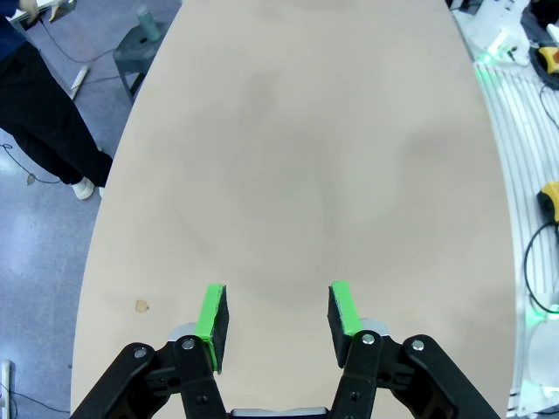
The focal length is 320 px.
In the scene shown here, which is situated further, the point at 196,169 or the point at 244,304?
the point at 196,169

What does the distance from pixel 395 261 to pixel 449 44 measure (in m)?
0.454

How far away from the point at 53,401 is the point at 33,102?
1365 mm

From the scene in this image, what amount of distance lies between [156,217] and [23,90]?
30.42 inches

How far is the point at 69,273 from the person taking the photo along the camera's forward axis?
1289 mm

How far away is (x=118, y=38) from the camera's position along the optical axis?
1844 mm

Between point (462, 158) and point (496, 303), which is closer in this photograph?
point (496, 303)

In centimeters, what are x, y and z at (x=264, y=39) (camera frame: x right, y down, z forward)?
(-2.5, -31.3, 50.4)

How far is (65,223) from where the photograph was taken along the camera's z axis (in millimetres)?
1378

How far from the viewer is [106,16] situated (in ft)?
6.500

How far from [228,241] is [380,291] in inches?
7.66

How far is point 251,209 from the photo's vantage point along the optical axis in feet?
1.310

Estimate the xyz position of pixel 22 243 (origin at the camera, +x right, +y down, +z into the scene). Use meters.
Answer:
(-1.430, 0.159, 1.354)

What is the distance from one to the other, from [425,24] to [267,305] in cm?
60.8

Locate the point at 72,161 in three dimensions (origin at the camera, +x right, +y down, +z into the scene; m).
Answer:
(-0.835, -0.217, 1.083)

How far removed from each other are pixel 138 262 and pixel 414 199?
371mm

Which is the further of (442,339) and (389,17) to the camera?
(389,17)

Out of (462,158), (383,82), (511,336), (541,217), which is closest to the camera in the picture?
(511,336)

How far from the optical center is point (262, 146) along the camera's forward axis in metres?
0.429

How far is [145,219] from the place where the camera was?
1.317 feet

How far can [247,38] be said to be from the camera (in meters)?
0.508

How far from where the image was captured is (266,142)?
0.430 meters

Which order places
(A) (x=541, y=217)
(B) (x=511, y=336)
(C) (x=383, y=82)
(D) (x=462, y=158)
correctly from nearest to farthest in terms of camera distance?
(B) (x=511, y=336), (D) (x=462, y=158), (C) (x=383, y=82), (A) (x=541, y=217)
